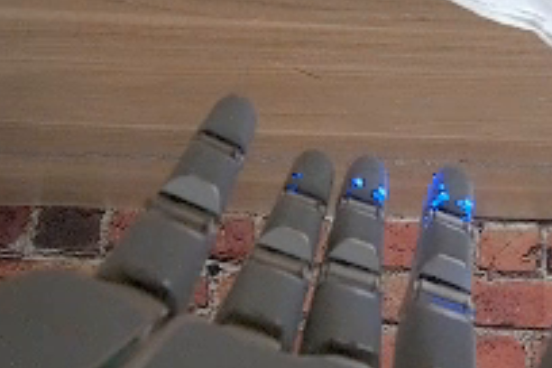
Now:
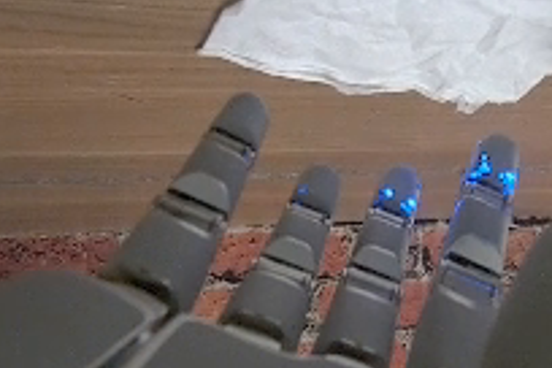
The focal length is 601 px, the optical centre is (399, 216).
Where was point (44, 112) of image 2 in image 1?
[227, 85]
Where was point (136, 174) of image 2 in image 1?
[289, 153]
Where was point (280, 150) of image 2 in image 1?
[431, 134]
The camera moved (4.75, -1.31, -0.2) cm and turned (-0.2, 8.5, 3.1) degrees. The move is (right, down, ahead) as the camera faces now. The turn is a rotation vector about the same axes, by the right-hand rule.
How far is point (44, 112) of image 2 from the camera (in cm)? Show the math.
Match in image 1: (227, 85)
Lens distortion: small, but non-square pixels can throw off triangulation
Depth by eye ~ 37.3 cm
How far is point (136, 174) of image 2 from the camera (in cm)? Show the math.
Match in image 1: (289, 153)
Lens distortion: small, but non-square pixels can throw off triangulation
Depth by eye ~ 51.9 cm
